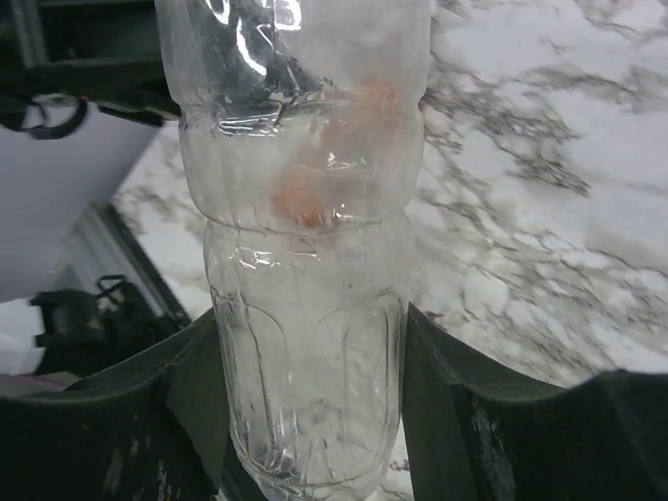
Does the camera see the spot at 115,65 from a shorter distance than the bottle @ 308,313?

no

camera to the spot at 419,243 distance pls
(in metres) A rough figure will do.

around 0.41 m

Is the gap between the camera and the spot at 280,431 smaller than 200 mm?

yes

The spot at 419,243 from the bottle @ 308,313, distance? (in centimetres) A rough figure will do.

around 32 cm

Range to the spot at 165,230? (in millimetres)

around 588 mm

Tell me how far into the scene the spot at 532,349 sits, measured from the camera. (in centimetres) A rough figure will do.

around 34 cm

